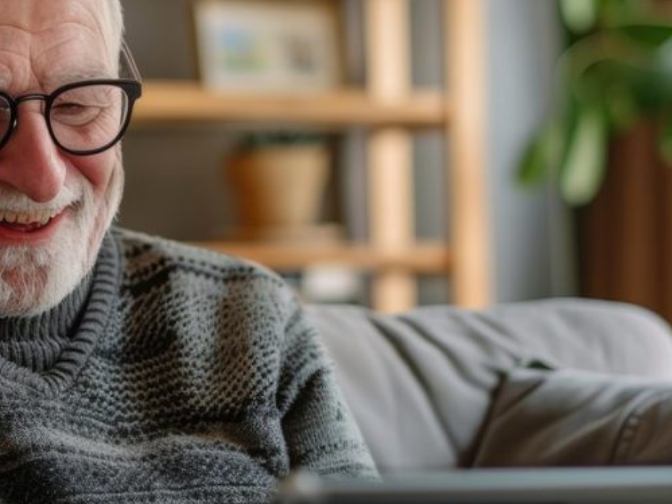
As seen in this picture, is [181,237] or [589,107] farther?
[181,237]

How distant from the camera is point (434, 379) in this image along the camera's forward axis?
1791 millimetres

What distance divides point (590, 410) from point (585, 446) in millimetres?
55

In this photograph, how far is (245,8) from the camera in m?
3.44

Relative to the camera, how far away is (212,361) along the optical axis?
1476 mm

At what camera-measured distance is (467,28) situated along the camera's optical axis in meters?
3.46

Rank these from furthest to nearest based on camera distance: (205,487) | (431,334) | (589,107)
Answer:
1. (589,107)
2. (431,334)
3. (205,487)

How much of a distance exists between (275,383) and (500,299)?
2565mm

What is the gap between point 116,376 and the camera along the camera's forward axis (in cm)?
144

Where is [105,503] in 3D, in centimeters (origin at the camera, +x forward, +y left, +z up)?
(134, 20, -22)

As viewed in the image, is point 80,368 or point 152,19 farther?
point 152,19

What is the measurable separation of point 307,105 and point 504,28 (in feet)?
2.96

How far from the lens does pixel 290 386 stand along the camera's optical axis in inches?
58.4

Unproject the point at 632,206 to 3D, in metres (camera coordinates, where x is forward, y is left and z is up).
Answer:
(3.71, -0.72, 0.11)

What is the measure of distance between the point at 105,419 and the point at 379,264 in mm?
2020

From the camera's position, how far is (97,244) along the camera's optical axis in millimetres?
1443

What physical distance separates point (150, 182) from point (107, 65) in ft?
6.99

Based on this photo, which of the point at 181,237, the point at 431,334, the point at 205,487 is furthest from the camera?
the point at 181,237

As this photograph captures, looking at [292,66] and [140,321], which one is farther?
[292,66]

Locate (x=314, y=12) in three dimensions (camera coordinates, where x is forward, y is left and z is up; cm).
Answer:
(356, 5, 56)

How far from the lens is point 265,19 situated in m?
3.45

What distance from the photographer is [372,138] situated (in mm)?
3734

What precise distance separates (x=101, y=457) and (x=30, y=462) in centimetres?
7
